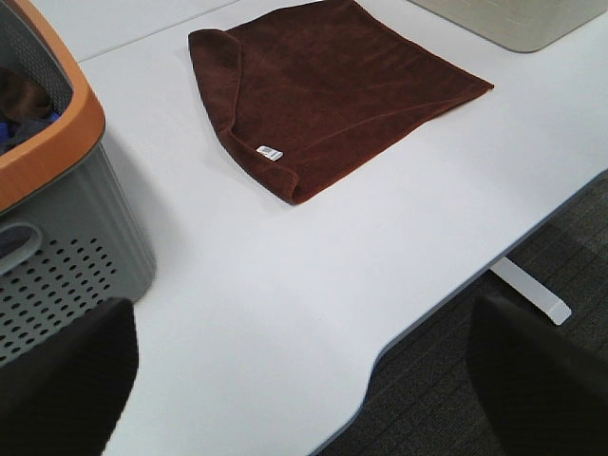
required lateral move for the small white tag:
left
TCP to the small white tag along tool axis:
408 mm
